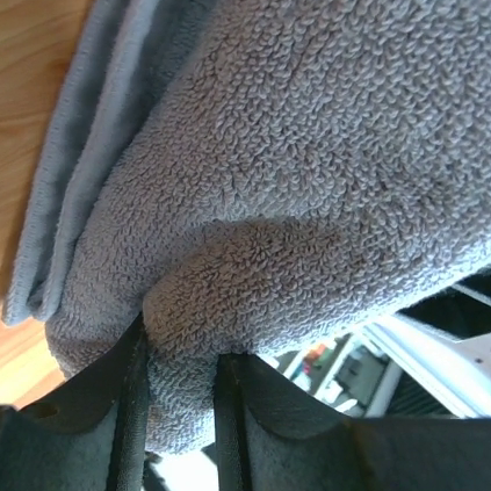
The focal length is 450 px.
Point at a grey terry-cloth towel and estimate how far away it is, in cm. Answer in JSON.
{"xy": [337, 157], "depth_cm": 10.1}
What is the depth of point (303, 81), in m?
0.10
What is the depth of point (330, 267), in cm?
10.7
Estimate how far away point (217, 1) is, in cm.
10.3
